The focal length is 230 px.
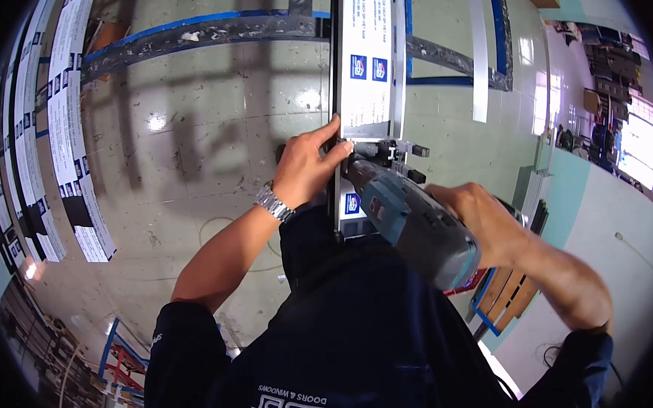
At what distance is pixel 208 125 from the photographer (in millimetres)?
1020

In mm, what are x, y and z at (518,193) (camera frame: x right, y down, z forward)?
(2240, -113, 1972)

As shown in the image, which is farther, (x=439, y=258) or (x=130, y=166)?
(x=130, y=166)

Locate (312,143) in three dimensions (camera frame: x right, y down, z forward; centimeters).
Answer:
(-1.8, -7.8, 29.0)

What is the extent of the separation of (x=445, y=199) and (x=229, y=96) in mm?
1117

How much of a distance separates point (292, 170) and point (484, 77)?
1.767 ft

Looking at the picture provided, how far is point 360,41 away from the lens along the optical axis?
0.309m

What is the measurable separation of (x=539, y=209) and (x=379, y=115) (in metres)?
2.337

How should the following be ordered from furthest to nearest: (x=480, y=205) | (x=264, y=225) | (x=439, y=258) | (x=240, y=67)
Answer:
(x=240, y=67) → (x=264, y=225) → (x=480, y=205) → (x=439, y=258)

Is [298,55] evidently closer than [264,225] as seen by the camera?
No

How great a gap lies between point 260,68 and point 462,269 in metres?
1.170

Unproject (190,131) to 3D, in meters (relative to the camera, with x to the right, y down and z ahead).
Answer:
(-0.714, -0.375, 1.001)

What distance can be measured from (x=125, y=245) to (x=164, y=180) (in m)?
0.573

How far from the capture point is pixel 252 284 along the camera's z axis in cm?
154.2

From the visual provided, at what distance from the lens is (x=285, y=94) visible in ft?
3.493

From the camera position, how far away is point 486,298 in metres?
2.294

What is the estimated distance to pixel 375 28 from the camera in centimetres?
29.9

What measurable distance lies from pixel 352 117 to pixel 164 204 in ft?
4.172

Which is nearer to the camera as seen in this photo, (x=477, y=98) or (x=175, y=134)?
(x=477, y=98)

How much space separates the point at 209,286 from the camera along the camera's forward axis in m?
0.265

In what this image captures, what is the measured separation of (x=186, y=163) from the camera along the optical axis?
1.065 m

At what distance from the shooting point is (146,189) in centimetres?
103.4

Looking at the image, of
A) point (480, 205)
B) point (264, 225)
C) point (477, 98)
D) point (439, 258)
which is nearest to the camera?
point (439, 258)
